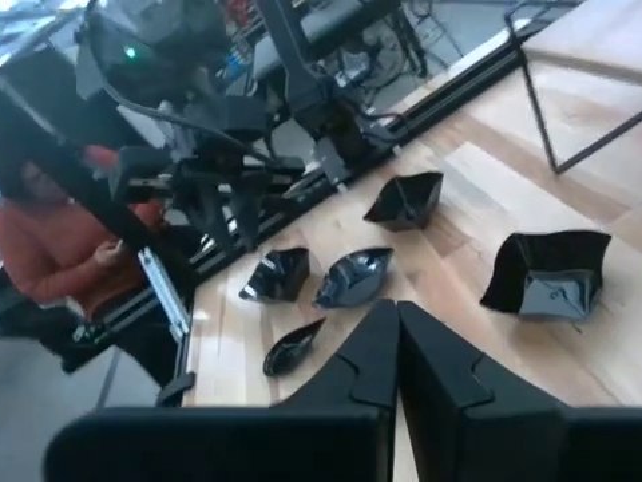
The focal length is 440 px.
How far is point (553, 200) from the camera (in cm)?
46.6
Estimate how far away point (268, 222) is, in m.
0.76
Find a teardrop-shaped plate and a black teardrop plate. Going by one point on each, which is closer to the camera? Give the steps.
Teardrop-shaped plate: at (290, 350), depth ≈ 49.1 cm
Black teardrop plate: at (281, 273), depth ≈ 56.9 cm
Compare the depths: 49.1 < 56.9
Answer: teardrop-shaped plate
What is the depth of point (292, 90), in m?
0.63
